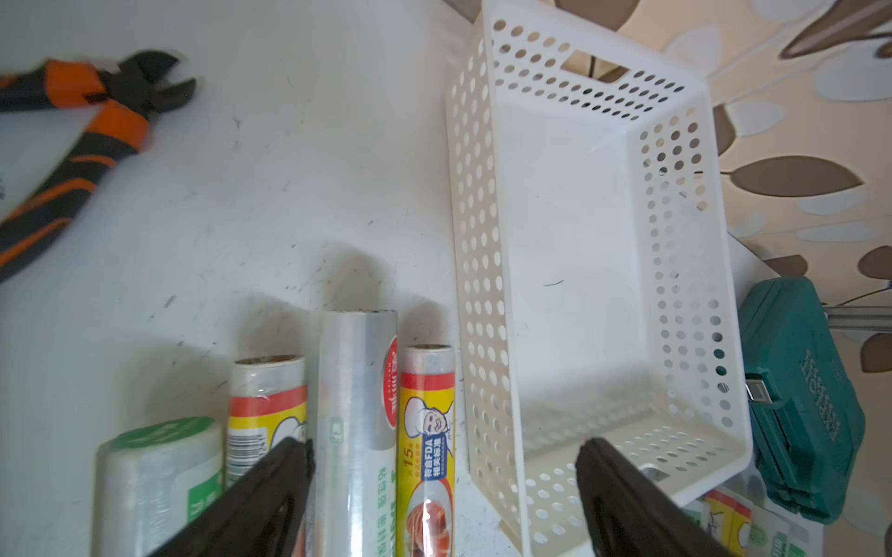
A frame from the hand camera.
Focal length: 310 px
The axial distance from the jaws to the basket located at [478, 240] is 14.4 cm.
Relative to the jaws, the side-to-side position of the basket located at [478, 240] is 2.4 cm right.
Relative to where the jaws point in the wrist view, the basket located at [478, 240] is 1.0 cm up.
